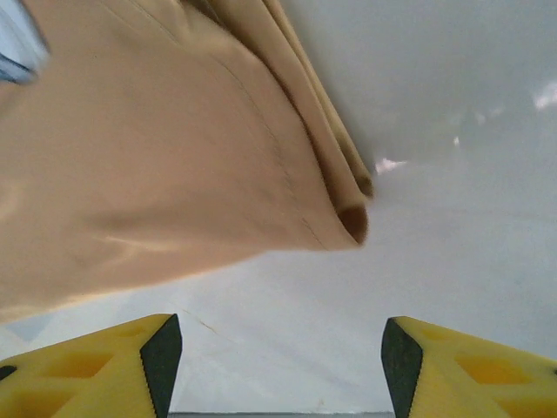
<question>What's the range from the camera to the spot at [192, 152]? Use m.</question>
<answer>0.129</answer>
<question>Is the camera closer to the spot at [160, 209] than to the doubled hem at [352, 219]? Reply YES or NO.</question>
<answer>NO.</answer>
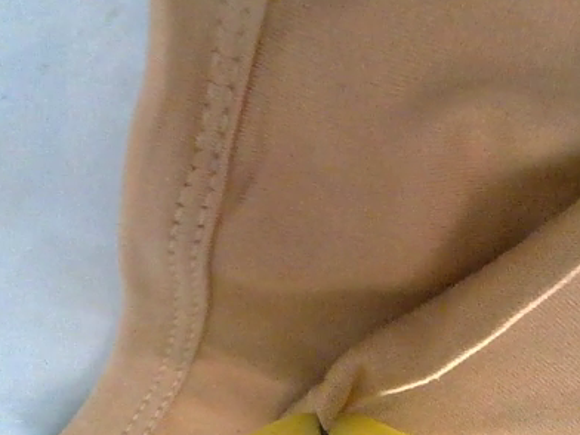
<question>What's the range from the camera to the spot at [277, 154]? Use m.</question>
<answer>0.080</answer>
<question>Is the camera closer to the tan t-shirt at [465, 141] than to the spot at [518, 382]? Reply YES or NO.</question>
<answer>YES.</answer>
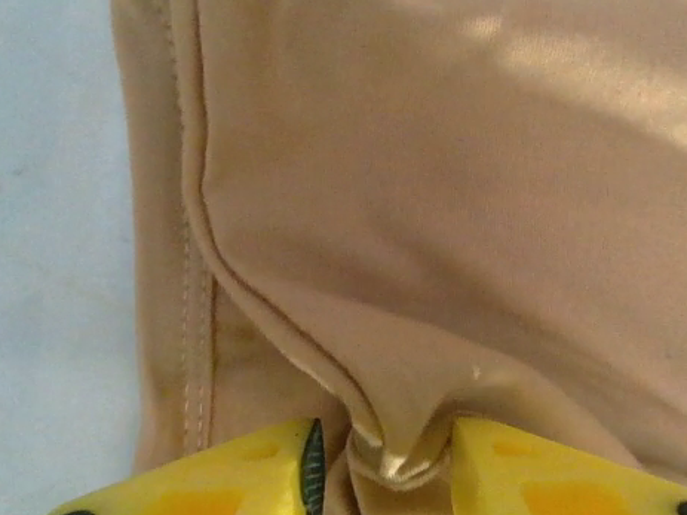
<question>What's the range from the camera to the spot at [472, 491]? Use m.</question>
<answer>0.077</answer>
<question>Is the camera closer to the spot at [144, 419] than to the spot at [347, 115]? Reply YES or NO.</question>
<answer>NO.</answer>
